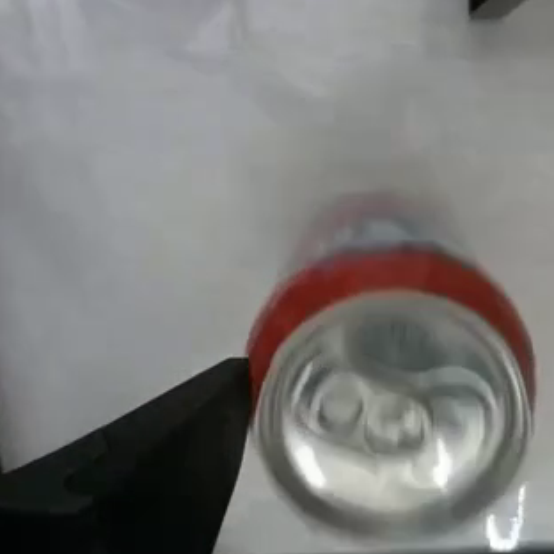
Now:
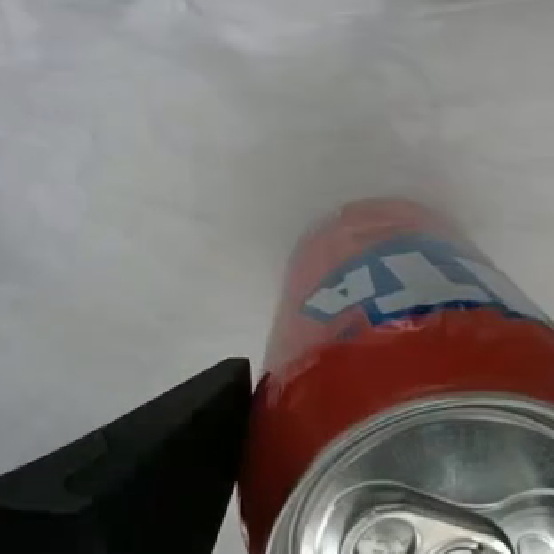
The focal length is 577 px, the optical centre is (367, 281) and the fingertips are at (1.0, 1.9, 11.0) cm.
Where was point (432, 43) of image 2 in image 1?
[452, 82]
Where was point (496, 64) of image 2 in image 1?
[508, 104]
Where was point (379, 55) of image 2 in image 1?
[402, 88]
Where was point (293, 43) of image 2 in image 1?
[331, 73]
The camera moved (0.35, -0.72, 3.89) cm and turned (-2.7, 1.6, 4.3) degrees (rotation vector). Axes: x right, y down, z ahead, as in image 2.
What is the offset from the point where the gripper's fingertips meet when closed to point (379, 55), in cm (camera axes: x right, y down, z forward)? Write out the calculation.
In image 1: (402, 88)
Lens distortion: small
Corrected for the turn = (402, 88) rotated by (2.7, -1.6, -4.3) degrees = (370, 56)
Parallax in x = 370 - 379 = -9 px, too small to triangulate
Depth ≈ 17.7 cm
Right of the camera = (x - centre x) * depth / focal length = (379 - 367) * 17.7 / 577 = 0.4 cm
Down from the camera = (y - centre y) * depth / focal length = (55 - 281) * 17.7 / 577 = -6.9 cm
From the fingertips = (right, down, depth) - fingertips = (0.4, -6.9, 17.7) - (1.0, 1.9, 11.0) = (-0.6, -8.8, 6.7) cm
Between the fingers? no
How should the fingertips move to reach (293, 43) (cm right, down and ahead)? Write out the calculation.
In image 1: (331, 73)
Lens distortion: small
Corrected for the turn = (331, 73) rotated by (2.7, -1.6, -4.3) degrees = (297, 45)
Parallax in x = 297 - 293 = 4 px, too small to triangulate
Depth ≈ 17.4 cm
Right of the camera = (x - centre x) * depth / focal length = (293 - 367) * 17.4 / 577 = -2.2 cm
Down from the camera = (y - centre y) * depth / focal length = (43 - 281) * 17.4 / 577 = -7.2 cm
From the fingertips = (right, down, depth) - fingertips = (-2.2, -7.2, 17.4) - (1.0, 1.9, 11.0) = (-3.2, -9.1, 6.4) cm
Between the fingers? no
